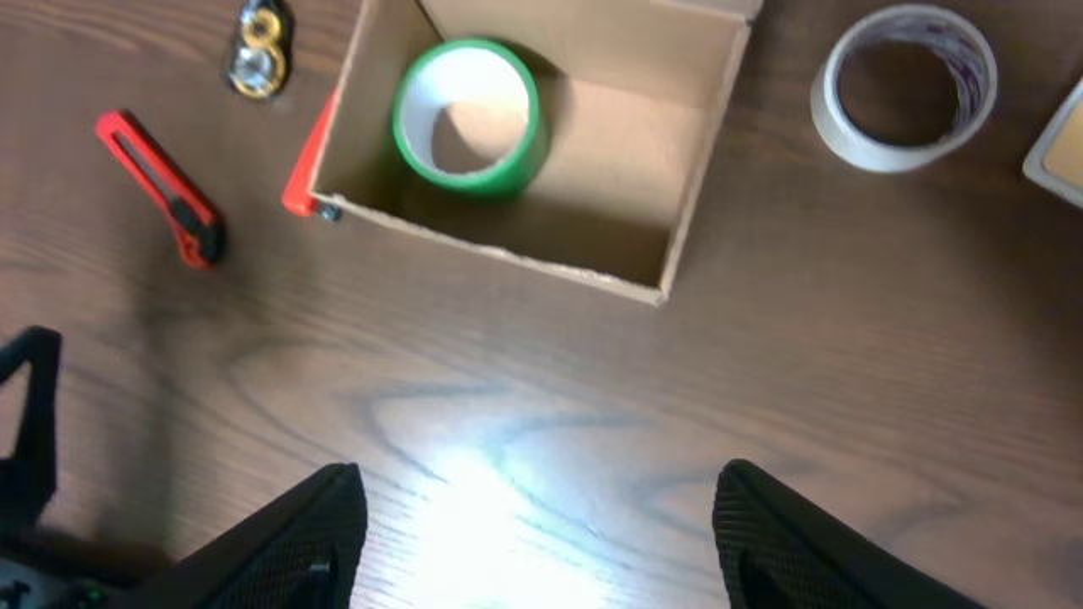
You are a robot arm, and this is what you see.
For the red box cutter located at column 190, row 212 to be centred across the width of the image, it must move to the right.
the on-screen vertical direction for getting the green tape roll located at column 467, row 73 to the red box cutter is down
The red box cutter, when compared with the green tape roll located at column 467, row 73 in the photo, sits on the left.
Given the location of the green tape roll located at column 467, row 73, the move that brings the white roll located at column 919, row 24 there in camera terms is 26.8 cm left, 1.8 cm down and 2.8 cm forward.
